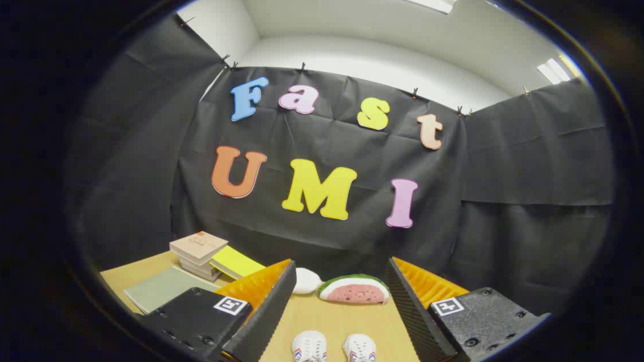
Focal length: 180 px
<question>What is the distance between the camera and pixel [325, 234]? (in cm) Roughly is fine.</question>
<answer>About 88 cm.</answer>
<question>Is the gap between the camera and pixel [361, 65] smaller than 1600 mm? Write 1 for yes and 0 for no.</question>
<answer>1</answer>
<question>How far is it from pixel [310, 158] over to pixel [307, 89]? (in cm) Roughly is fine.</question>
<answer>About 52 cm.</answer>
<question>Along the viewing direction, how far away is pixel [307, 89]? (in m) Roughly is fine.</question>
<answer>About 1.01 m.</answer>
